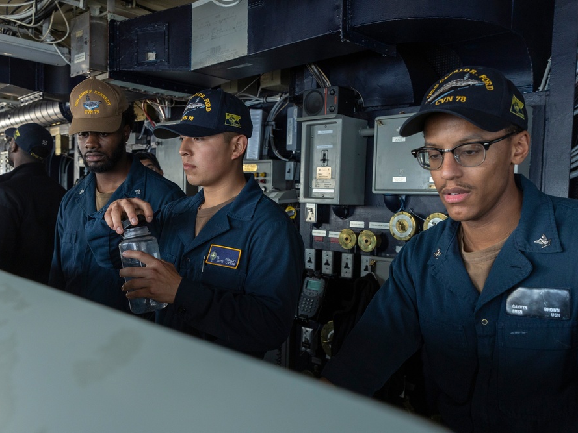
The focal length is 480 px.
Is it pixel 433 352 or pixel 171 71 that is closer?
pixel 433 352

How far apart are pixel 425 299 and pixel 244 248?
1.83ft

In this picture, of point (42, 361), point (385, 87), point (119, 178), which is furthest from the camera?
point (385, 87)

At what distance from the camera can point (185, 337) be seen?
14.9 inches

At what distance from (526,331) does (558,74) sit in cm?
163

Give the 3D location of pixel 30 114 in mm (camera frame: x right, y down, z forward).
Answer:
(-2919, -1151, 5475)

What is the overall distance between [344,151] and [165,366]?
2785mm

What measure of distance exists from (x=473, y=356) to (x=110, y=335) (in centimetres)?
99

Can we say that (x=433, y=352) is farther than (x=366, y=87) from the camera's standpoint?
No

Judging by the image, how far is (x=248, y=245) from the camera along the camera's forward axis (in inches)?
58.8

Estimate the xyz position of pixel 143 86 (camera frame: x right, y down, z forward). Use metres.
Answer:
(-1.10, -0.98, 3.65)

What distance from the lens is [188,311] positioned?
52.3 inches

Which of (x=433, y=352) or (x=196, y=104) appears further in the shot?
(x=196, y=104)

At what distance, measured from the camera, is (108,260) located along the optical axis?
1654 millimetres

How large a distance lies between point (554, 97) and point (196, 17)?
2.13m

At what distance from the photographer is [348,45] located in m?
2.57

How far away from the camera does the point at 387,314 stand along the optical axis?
4.11ft

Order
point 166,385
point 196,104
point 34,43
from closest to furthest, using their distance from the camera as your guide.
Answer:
point 166,385
point 196,104
point 34,43

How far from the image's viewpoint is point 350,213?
10.9 feet

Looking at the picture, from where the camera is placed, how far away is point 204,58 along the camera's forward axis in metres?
3.08

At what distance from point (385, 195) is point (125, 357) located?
278 centimetres

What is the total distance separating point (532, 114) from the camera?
7.72ft

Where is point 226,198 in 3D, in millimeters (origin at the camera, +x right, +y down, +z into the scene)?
(-213, -62, 1655)
